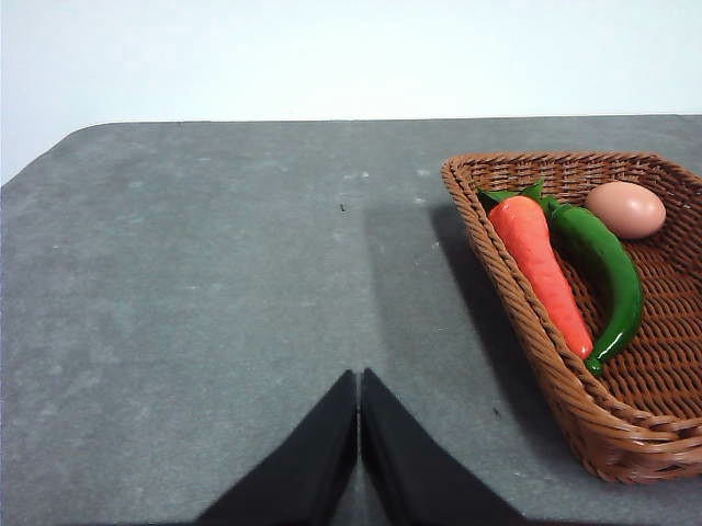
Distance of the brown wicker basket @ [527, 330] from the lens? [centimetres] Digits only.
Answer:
23.4
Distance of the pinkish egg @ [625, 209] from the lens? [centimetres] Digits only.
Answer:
38.8
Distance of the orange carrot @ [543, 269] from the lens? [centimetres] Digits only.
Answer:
31.3
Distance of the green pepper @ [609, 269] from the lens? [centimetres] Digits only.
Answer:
32.2
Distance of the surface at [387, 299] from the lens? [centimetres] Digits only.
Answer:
35.5
